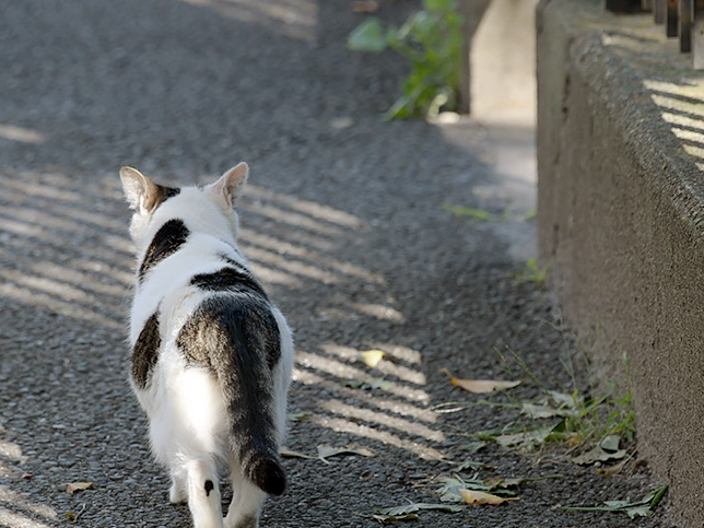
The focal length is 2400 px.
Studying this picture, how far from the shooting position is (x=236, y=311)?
6092 mm

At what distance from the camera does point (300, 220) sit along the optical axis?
11571 millimetres

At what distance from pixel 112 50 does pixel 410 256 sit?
263 inches

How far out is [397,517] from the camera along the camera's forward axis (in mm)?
6665

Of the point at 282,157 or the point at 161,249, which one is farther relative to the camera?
the point at 282,157

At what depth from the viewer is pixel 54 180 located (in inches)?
498

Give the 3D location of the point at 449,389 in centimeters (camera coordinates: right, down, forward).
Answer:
(34, 44, 840)

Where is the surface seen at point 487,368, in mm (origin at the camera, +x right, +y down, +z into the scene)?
(488, 380, 8688)

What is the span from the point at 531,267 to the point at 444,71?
4.29 metres

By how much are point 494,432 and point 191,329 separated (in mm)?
1868

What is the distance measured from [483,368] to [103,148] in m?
5.35

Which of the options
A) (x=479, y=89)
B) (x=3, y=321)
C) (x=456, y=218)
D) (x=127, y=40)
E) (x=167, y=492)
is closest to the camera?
(x=167, y=492)

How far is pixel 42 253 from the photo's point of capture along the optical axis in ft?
36.0

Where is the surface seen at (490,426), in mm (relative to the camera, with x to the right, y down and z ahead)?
(450, 530, 7815)

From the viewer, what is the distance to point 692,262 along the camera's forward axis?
19.0 ft

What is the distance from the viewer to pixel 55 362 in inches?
350

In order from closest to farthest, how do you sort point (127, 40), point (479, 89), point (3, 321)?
point (3, 321)
point (479, 89)
point (127, 40)

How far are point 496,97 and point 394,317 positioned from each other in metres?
4.80

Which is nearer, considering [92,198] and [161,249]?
[161,249]

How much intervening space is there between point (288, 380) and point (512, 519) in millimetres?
744

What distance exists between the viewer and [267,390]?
19.7 ft

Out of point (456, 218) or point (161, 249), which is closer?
point (161, 249)

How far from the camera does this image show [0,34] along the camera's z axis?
17.4 m
